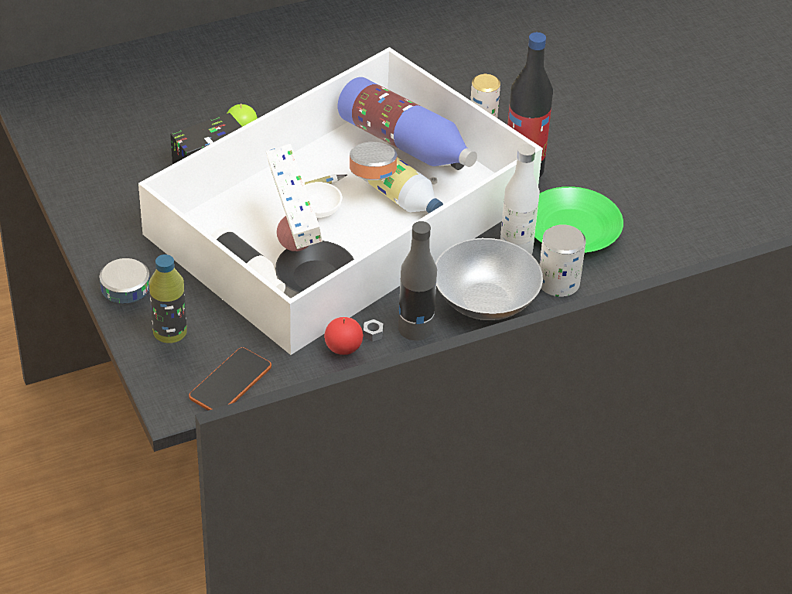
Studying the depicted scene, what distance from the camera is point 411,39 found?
3.726 metres

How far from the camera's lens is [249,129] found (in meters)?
3.322

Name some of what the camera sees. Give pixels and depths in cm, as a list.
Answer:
- can (373, 161): 326.5 cm
- plate (310, 264): 322.8 cm

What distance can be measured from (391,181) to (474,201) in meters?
0.172

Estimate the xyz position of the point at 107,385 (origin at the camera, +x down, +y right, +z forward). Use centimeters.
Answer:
(20.3, -66.0, 421.6)

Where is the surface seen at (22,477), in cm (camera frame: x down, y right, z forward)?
(39.4, -81.3, 401.2)

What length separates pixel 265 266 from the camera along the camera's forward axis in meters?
3.146

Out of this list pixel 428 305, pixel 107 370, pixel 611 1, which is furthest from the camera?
pixel 107 370

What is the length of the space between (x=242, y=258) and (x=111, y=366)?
119.4cm

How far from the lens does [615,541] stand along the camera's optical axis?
10.372 feet

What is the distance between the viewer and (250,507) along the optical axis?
2.675 meters

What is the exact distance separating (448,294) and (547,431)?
0.400 meters

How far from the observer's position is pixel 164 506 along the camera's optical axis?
396.8 centimetres

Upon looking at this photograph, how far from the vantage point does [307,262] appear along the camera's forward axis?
127.25 inches

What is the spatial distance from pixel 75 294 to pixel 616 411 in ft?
5.240

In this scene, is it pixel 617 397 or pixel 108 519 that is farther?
pixel 108 519

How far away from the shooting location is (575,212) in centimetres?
335.6

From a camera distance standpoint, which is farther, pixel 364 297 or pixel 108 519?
pixel 108 519
